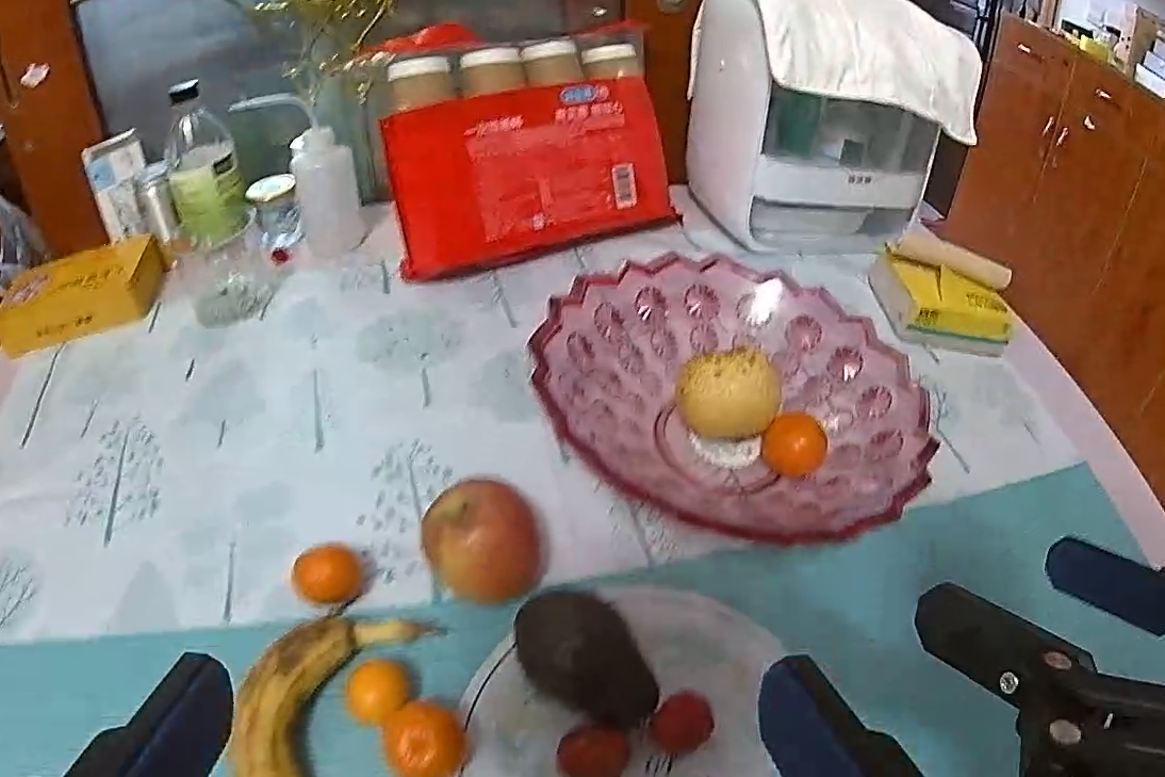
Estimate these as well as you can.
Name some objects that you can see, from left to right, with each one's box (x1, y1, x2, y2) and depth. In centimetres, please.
white plastic container: [291, 127, 366, 259], 56.0 cm
orange tangerine: [291, 544, 363, 605], 34.6 cm
orange tangerine: [344, 658, 410, 725], 30.8 cm
red plastic package: [380, 76, 675, 280], 53.1 cm
red apple: [421, 479, 542, 604], 33.7 cm
dark avocado: [513, 589, 659, 729], 30.1 cm
pink glass bowl: [529, 256, 938, 544], 46.1 cm
yellow box: [870, 253, 1013, 352], 49.0 cm

